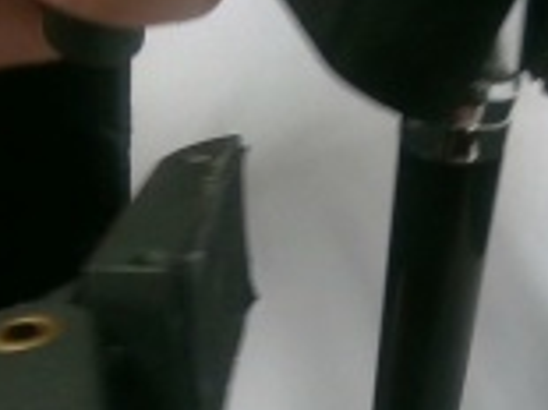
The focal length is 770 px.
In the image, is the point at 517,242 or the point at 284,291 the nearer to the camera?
the point at 517,242

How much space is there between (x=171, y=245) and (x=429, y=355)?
35 mm

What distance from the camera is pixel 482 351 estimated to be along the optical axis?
7.08 inches

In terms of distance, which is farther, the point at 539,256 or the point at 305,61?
the point at 305,61

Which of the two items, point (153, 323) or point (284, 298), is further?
point (284, 298)

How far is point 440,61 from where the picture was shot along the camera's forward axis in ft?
0.23

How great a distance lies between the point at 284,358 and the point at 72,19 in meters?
0.11

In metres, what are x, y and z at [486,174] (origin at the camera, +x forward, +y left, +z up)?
(0.085, -0.024, 0.003)

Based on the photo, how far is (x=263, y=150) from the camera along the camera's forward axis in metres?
0.29

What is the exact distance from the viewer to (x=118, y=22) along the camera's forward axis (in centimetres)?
17.8

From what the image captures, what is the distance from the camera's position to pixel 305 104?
0.30 metres

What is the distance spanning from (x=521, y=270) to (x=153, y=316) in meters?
0.13

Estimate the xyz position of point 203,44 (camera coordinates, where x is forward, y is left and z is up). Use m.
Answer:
(0.385, 0.033, 0.079)

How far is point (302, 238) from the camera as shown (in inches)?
9.76

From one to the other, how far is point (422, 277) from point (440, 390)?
0.01 meters

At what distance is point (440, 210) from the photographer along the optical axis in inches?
3.44

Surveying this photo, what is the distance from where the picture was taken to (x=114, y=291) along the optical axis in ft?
0.25
